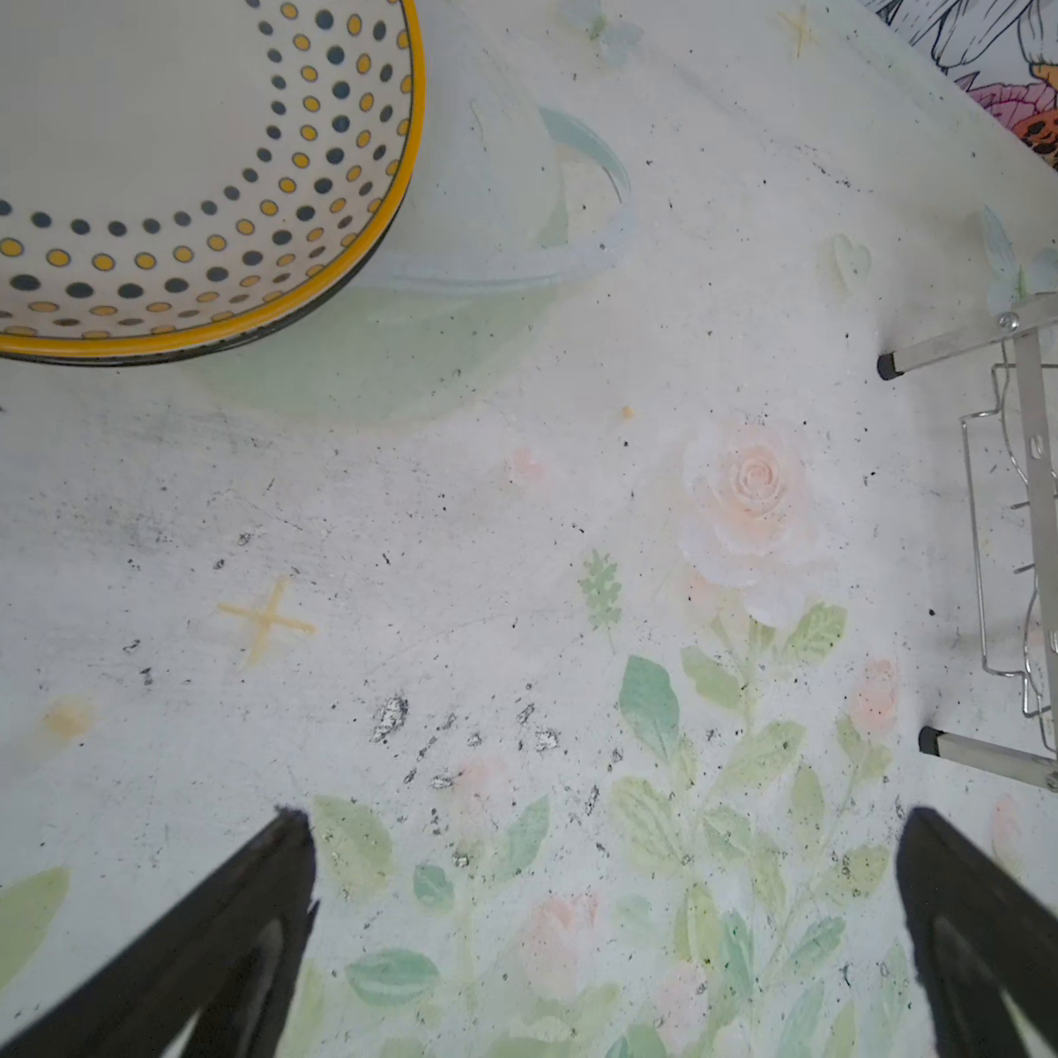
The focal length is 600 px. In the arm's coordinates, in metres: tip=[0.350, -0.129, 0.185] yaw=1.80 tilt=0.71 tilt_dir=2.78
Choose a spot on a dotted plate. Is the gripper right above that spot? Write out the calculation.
Dotted plate: at (60, 138)
Going straight down, the gripper lands at: (422, 684)
Offset right in the picture ~ -0.121 m
Offset up in the picture ~ 0.169 m
Picture right, in the arm's axes = (cos(yaw), sin(yaw)) = (cos(1.80), sin(1.80)) = (-0.227, 0.974)
Picture up, in the arm's axes = (-sin(yaw), cos(yaw)) = (-0.974, -0.227)
Move = offset right * picture right + offset up * picture up = -0.121 * (-0.227, 0.974) + 0.169 * (-0.974, -0.227) = (-0.137, -0.156) m
Target = tip + move = (0.350, -0.129) + (-0.137, -0.156) = (0.213, -0.285) m
Distance to move = sqrt((-0.137)**2 + (-0.156)**2) = 0.208 m
Lined up (within 0.02 m)? 0.208 >= 0.02, so no
